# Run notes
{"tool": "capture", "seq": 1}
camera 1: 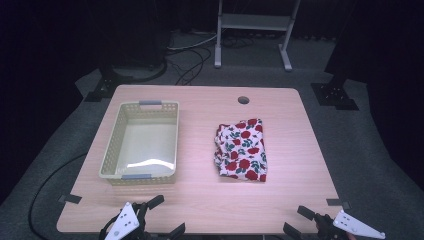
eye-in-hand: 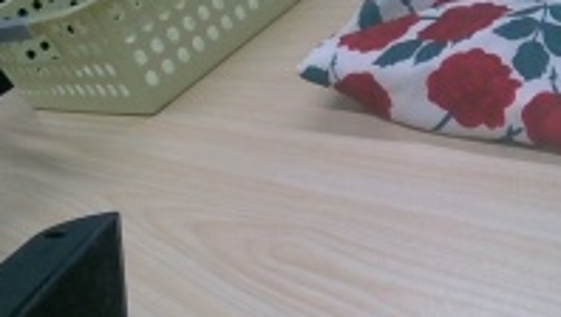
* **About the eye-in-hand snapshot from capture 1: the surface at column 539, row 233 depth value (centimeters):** 19.4
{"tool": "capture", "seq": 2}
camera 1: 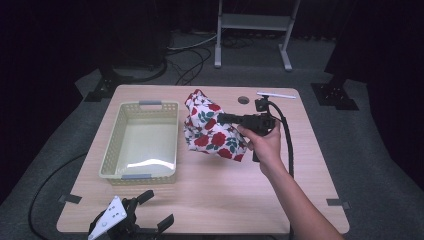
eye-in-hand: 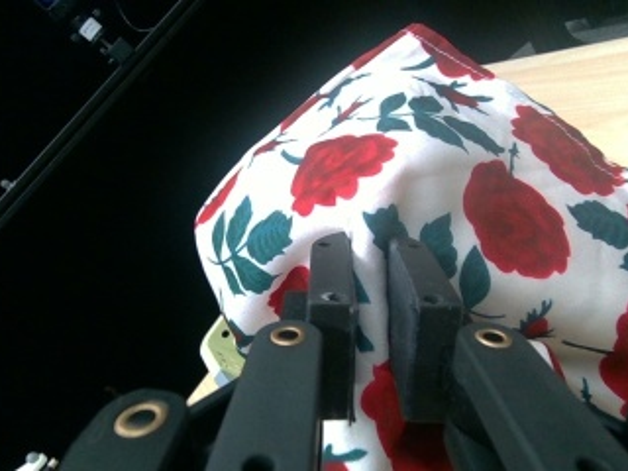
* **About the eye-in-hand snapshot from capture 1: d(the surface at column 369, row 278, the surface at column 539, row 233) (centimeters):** 5.8
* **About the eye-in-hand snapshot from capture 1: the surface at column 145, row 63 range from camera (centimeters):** 41.1
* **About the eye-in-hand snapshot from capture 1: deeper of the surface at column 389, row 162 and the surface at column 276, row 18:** surface at column 276, row 18
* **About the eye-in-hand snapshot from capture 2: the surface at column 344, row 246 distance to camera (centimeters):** 9.5
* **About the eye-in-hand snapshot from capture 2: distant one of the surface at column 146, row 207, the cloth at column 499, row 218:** surface at column 146, row 207
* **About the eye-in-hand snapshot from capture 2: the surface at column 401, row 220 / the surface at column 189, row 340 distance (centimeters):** 113.7
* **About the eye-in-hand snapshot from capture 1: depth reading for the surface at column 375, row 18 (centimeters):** 31.8
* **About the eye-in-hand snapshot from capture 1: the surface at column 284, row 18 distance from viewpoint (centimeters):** 48.8
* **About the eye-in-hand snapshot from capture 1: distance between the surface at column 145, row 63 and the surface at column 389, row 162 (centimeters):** 20.9
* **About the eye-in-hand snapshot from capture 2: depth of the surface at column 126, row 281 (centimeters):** 103.1
